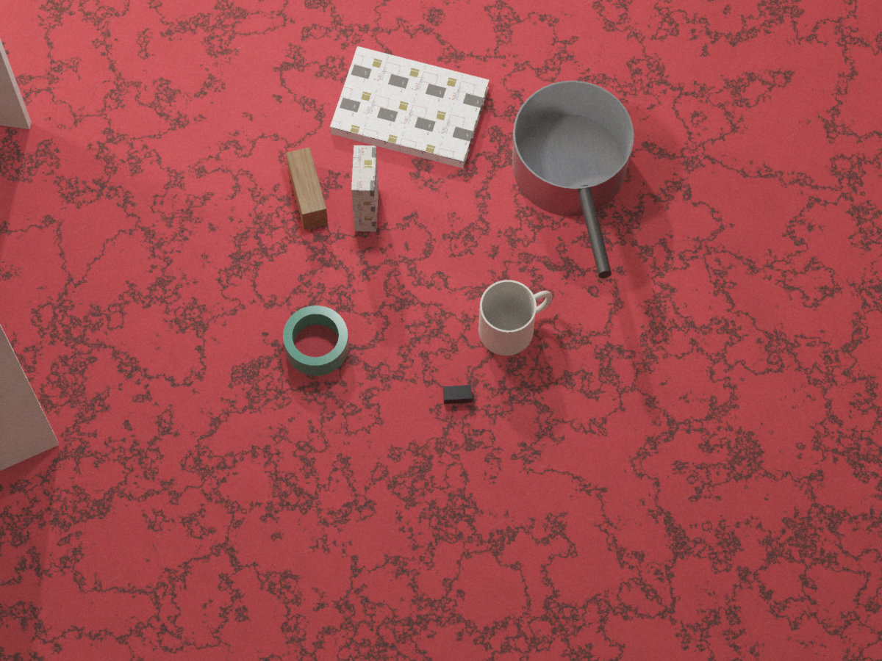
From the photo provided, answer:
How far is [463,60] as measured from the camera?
375.9 cm

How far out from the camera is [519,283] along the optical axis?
3.49 m

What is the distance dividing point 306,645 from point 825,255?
1.08 m

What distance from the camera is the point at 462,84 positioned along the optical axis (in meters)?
3.71

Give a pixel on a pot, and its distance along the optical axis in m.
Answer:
[573,153], 3.689 m

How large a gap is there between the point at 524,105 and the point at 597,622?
86.5 cm

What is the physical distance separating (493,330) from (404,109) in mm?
461

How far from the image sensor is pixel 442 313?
11.758 feet

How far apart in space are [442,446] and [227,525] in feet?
1.20

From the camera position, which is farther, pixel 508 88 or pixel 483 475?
pixel 508 88

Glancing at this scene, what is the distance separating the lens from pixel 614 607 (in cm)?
340.2

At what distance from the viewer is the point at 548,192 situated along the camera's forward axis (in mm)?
3581

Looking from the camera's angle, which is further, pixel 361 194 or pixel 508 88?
pixel 508 88

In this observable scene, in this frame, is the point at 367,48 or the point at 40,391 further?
the point at 367,48

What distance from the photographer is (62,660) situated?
3365 millimetres

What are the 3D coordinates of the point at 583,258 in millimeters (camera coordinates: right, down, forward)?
(240, -121, 3622)

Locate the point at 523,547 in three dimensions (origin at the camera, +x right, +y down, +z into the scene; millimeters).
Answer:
(131, 345, 3437)

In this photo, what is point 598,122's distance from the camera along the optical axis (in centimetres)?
371.0
